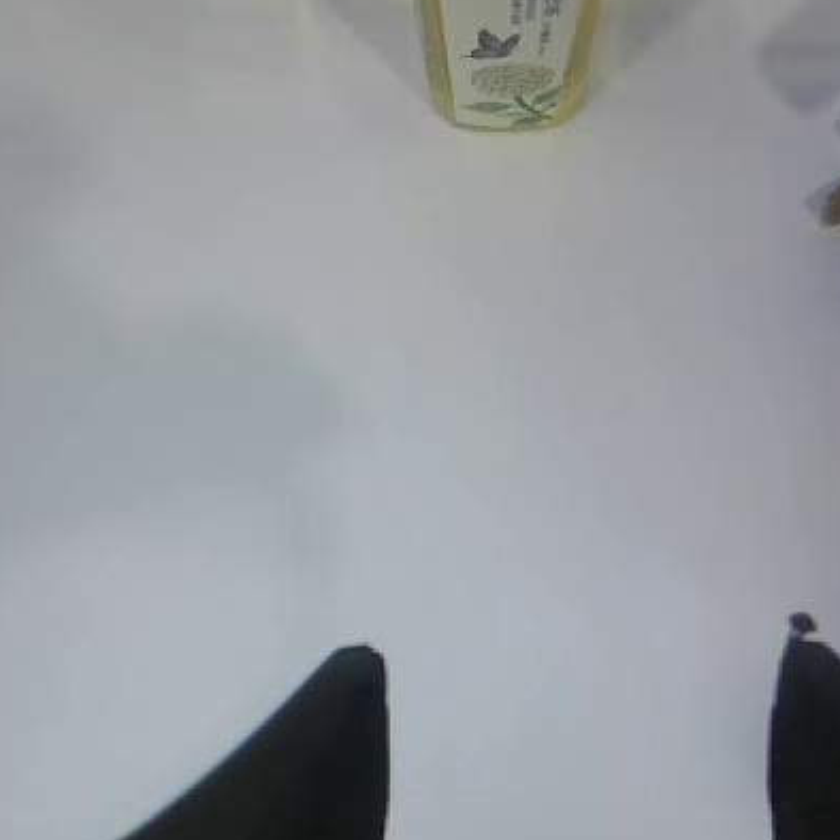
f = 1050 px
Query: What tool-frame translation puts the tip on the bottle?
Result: 2.0 centimeters to the left / 7.5 centimeters up / 25.0 centimeters forward
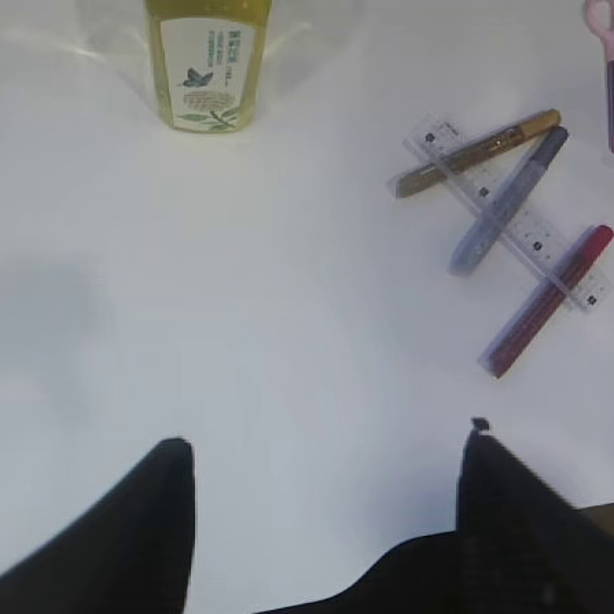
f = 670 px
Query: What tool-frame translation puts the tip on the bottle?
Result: 5.5 centimeters to the left / 7.5 centimeters up / 24.1 centimeters forward
